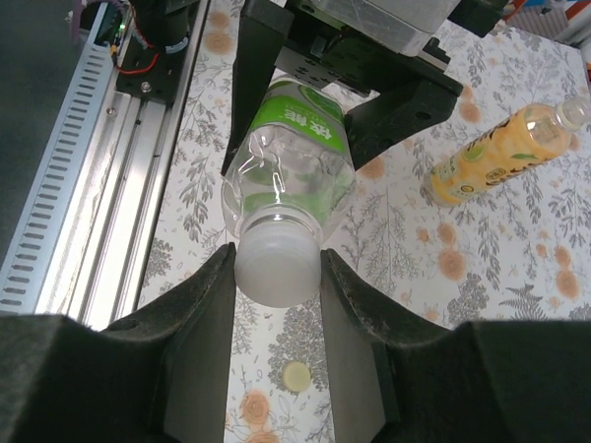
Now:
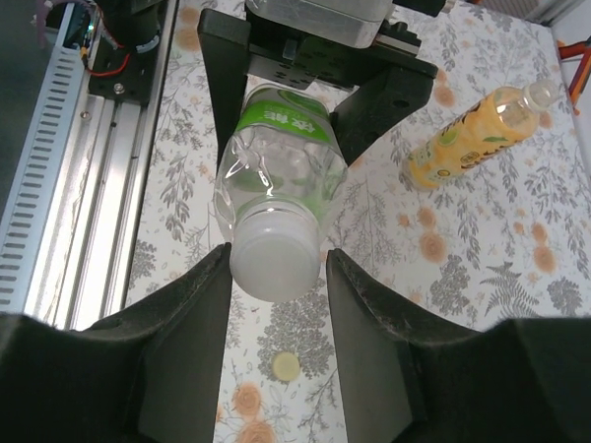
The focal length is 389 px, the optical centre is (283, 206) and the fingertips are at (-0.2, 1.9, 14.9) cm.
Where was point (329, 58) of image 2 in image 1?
[360, 61]
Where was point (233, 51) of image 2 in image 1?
[272, 39]
